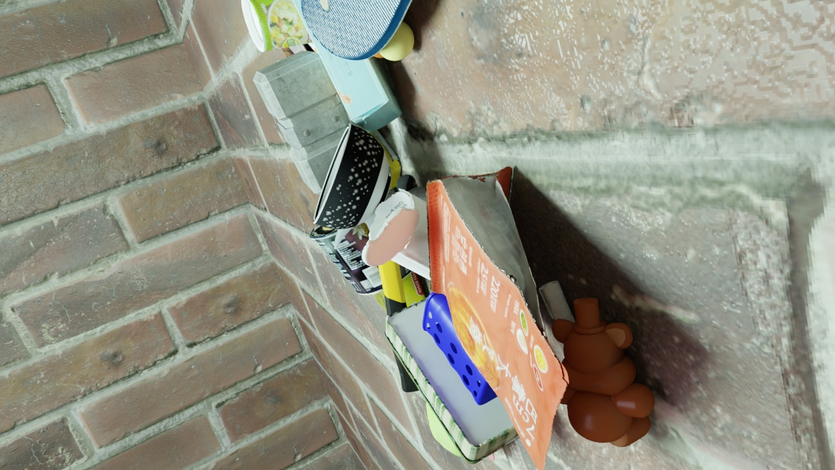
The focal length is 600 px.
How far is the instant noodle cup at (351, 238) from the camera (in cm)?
85.4
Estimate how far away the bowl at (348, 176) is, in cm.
68.7
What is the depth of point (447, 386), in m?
0.698
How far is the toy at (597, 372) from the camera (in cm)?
50.4
